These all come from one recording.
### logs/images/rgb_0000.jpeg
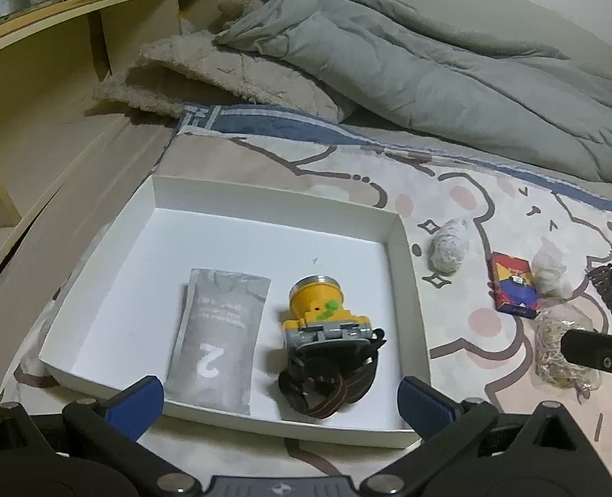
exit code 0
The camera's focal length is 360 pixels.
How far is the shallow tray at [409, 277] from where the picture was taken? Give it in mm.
340
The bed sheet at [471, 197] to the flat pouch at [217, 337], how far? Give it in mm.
394
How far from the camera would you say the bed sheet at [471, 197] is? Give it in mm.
470
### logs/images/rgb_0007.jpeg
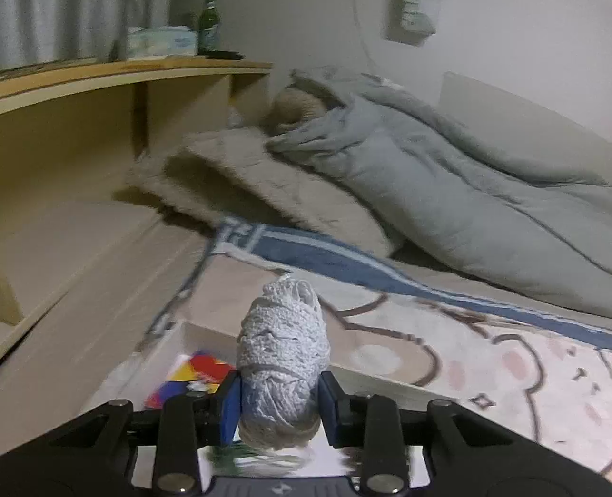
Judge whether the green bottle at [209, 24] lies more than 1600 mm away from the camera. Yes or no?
No.
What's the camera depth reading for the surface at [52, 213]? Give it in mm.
577
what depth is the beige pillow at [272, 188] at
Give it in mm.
567
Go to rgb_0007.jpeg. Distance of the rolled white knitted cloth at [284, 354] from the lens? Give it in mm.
140
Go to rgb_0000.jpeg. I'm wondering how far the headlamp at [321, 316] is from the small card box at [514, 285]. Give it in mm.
235
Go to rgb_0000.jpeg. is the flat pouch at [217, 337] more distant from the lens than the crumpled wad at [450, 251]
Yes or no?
No.
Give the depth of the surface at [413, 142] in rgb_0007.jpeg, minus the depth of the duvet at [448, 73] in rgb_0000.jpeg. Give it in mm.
181
